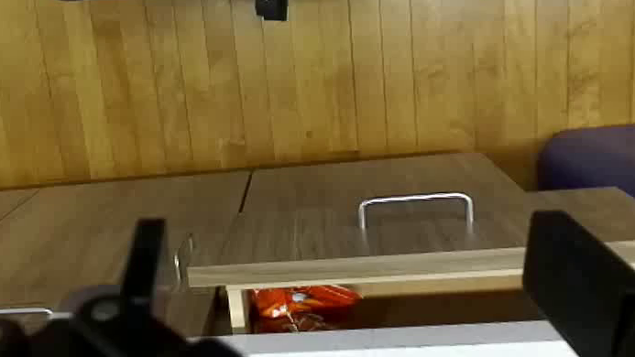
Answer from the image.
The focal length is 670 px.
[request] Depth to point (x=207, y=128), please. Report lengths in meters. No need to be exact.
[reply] Its depth is about 1.40 m.
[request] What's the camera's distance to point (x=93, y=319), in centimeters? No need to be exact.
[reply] It's 11 cm away.
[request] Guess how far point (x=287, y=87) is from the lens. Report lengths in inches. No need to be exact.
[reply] 54 in.
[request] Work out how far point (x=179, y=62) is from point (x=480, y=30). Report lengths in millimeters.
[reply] I'd say 601 mm.
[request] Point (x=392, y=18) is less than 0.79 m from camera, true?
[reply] No.
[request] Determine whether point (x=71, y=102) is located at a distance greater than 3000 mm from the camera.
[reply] No.
